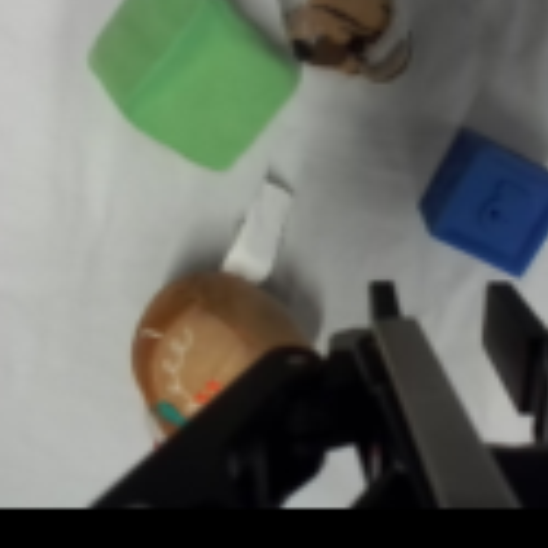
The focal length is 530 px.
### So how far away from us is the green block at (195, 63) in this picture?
Estimated at 0.253 m.

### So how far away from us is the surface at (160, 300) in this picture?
Estimated at 0.291 m.

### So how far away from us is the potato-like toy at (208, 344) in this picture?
Estimated at 0.275 m.

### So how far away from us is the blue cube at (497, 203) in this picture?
Estimated at 0.246 m.

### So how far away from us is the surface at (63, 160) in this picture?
Estimated at 0.330 m.

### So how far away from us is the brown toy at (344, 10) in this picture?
Estimated at 0.232 m.

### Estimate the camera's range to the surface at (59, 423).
Approximately 0.405 m.

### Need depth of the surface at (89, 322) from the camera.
Looks like 0.370 m.

